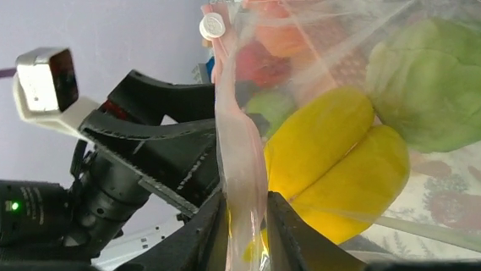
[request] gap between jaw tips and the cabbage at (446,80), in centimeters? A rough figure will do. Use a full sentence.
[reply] The separation between the fingertips and the cabbage at (446,80) measures 18 cm.
